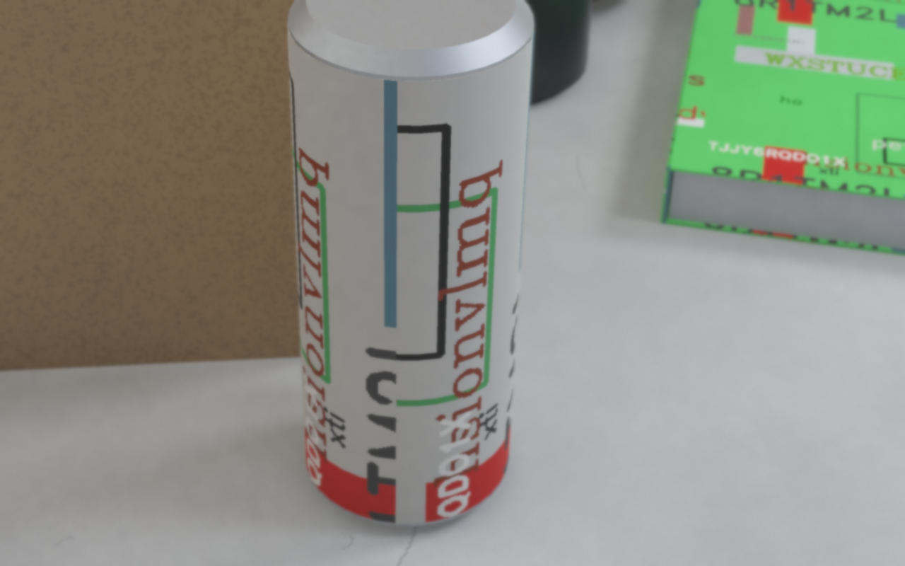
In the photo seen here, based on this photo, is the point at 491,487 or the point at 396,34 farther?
the point at 491,487

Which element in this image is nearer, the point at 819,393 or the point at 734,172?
the point at 819,393

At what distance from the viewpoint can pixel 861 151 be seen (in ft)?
1.690

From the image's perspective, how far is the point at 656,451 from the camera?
0.428 metres

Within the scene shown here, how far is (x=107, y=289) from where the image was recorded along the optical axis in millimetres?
436

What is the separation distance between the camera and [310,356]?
0.383m

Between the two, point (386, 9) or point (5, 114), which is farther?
point (5, 114)

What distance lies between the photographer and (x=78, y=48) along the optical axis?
0.393 metres

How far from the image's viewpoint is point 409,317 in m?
0.359

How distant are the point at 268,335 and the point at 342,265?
0.101 m

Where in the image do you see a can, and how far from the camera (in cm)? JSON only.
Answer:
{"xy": [409, 246], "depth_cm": 34.8}

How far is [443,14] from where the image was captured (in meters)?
0.337

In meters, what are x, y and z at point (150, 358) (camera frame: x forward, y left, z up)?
(0.451, 0.085, -0.021)

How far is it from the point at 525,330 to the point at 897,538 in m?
0.123

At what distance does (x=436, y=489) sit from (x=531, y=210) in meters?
0.152

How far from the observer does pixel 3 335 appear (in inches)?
17.38

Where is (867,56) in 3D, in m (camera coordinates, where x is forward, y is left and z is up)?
(0.568, -0.147, 0.080)

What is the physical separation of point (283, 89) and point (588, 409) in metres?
0.122
